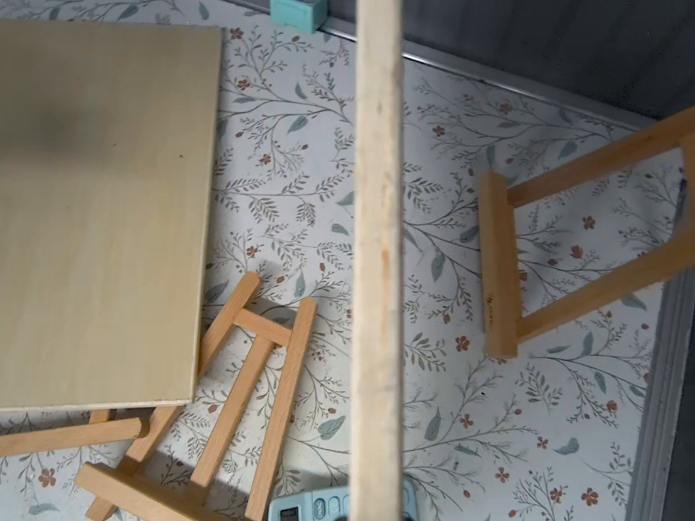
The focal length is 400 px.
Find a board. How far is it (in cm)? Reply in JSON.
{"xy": [38, 307], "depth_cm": 40.8}
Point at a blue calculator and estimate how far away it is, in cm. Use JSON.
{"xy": [302, 515], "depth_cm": 39.1}
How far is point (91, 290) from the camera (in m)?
0.417
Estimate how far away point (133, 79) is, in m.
0.490
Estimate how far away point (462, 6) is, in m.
0.490
